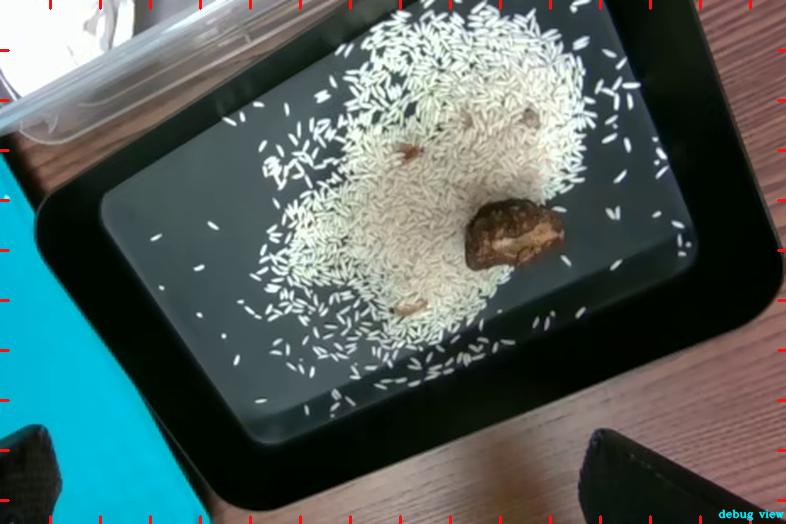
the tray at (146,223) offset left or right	87 mm left
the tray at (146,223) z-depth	275 mm
